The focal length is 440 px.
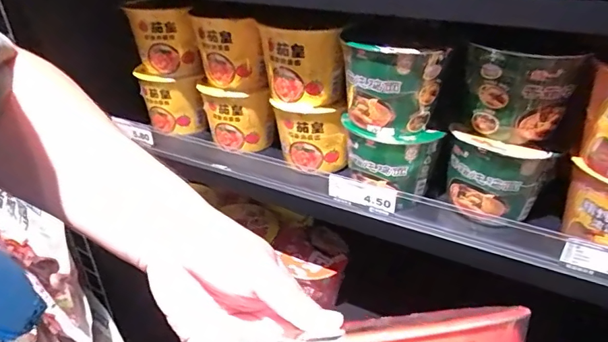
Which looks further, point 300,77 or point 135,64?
point 135,64

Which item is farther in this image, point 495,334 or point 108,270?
point 108,270

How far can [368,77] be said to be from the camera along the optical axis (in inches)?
19.59

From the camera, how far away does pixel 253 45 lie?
0.631 meters

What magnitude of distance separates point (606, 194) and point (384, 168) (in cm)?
22.7

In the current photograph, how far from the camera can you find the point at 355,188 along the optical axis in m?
0.570

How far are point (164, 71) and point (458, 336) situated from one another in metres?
0.671

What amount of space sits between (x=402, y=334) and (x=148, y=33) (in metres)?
0.658

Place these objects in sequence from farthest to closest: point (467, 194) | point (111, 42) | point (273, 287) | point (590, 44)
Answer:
point (111, 42), point (467, 194), point (590, 44), point (273, 287)

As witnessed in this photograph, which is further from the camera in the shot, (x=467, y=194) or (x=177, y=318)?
(x=467, y=194)

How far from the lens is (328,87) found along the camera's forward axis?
600mm

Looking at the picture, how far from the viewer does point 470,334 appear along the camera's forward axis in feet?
0.551

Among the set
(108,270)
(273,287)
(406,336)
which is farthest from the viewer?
(108,270)

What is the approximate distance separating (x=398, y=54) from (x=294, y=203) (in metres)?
0.258

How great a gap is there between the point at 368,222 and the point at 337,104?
0.560 ft

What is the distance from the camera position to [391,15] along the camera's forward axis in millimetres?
435

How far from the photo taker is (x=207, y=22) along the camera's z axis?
631mm

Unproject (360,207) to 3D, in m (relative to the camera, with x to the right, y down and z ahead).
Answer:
(0.075, 0.048, 0.574)

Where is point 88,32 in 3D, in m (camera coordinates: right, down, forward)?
(-0.350, -0.225, 0.713)

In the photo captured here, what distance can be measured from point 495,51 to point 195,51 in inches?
18.34

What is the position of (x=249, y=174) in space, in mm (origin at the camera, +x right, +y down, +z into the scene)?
(-82, 6, 663)

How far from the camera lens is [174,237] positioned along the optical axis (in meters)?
0.289

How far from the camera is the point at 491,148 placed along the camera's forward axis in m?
0.481
